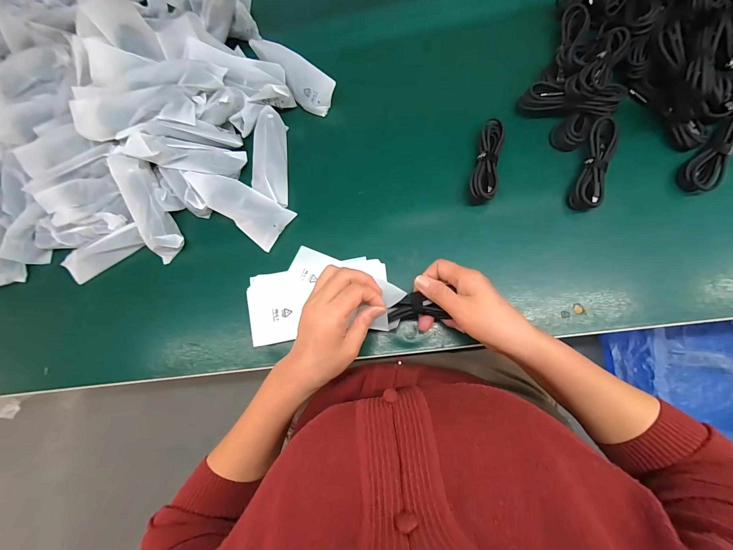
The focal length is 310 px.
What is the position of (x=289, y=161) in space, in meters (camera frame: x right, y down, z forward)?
(-0.113, -0.168, 0.455)

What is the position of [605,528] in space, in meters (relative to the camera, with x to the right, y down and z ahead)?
(0.126, 0.134, 0.163)

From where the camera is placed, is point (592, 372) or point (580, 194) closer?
point (592, 372)

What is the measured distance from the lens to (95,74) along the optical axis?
390 millimetres

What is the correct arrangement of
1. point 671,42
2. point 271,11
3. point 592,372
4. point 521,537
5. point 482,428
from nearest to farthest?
1. point 521,537
2. point 482,428
3. point 592,372
4. point 671,42
5. point 271,11

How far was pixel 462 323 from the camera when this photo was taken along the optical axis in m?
0.301

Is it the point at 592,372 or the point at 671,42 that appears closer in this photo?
the point at 592,372

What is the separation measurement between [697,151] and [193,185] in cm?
64.1

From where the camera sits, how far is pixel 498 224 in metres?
0.404

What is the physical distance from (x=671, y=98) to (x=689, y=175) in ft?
0.312

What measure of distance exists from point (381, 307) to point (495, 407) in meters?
0.142

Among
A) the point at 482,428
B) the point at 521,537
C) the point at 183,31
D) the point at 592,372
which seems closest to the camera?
the point at 521,537

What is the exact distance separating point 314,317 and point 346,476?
0.135 m

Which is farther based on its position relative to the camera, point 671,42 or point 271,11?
point 271,11

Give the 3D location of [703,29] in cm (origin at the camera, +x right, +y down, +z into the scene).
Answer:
(38.6, -28.1, 35.4)

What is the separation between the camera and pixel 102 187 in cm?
44.0

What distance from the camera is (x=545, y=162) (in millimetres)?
411

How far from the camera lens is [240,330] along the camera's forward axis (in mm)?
408

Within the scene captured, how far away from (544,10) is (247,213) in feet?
1.652

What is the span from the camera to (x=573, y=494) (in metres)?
0.175

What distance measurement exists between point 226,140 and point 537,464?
49.2 centimetres

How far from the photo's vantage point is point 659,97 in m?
0.381

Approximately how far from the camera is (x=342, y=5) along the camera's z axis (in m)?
0.516
